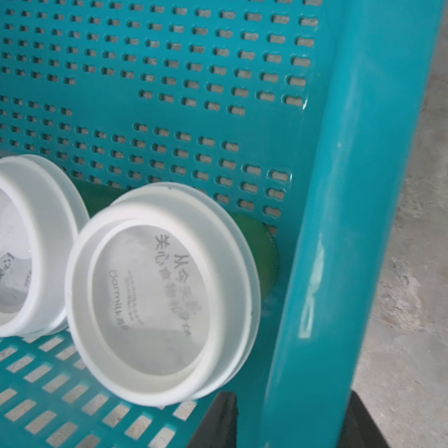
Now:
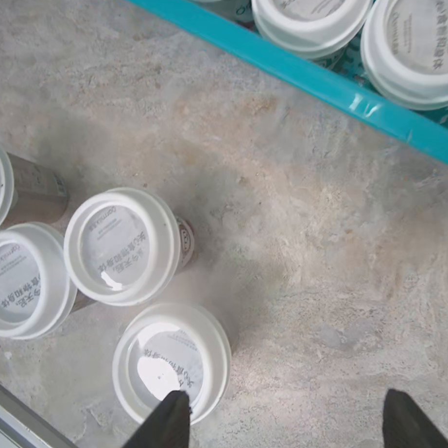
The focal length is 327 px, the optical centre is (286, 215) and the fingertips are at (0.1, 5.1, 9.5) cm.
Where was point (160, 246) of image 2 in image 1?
out of view
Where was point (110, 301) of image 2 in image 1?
out of view
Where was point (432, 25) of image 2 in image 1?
[158, 283]
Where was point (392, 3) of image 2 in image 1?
[92, 263]
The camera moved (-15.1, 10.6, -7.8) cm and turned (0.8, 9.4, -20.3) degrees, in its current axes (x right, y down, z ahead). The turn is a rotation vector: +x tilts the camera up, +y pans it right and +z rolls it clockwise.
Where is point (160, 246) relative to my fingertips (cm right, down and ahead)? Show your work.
In image 1: out of view, so can't triangulate
Depth by eye ~ 20.3 cm
Right of the camera = (x - centre x) * depth / focal length = (160 - 286) * 20.3 / 327 = -7.8 cm
Down from the camera = (y - centre y) * depth / focal length = (246 - 215) * 20.3 / 327 = 1.9 cm
Offset = (right, down, depth) - fingertips = (-7.8, 1.9, 20.3) - (0.1, 5.1, 9.5) = (-7.9, -3.2, 10.8) cm
Between the fingers? no
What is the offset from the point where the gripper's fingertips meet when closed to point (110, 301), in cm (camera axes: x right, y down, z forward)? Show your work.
In image 1: out of view, so can't triangulate
Depth by eye ~ 20.4 cm
Right of the camera ~ -11.0 cm
Down from the camera ~ 5.0 cm
Offset = (right, down, depth) - fingertips = (-11.0, 5.0, 20.4) - (0.1, 5.1, 9.5) = (-11.1, -0.1, 10.9) cm
Between the fingers? no
